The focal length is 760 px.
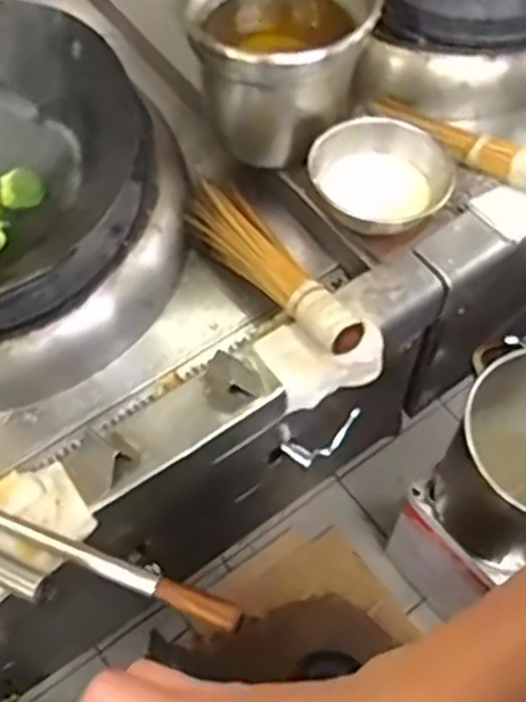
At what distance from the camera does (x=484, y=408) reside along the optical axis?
1.138 meters

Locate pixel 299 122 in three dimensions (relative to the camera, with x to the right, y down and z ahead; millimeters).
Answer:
(44, -276, 948)

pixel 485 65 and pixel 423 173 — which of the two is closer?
pixel 423 173

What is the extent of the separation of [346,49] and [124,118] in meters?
0.274

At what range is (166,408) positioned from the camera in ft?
2.724

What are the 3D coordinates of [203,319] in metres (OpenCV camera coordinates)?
(-0.091, -0.046, 1.169)

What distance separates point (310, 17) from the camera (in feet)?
3.268

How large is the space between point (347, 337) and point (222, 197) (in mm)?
250

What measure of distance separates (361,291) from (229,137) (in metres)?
0.255

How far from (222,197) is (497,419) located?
526 millimetres

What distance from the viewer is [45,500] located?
0.777m

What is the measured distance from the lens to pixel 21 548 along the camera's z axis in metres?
0.742

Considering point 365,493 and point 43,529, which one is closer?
point 43,529

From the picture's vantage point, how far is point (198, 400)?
33.34 inches

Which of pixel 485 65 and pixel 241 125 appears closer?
pixel 241 125

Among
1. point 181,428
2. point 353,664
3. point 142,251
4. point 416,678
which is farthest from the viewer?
point 353,664

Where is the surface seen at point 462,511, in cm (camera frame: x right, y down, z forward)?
(30.7, 24.7, 116.4)

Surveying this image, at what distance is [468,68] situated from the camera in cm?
106.0

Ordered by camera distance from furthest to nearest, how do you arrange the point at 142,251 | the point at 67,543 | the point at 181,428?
the point at 142,251 → the point at 181,428 → the point at 67,543

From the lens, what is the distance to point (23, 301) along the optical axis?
0.848 metres

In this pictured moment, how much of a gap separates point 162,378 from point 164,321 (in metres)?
0.320

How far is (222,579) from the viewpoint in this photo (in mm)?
1469

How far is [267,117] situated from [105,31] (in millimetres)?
437
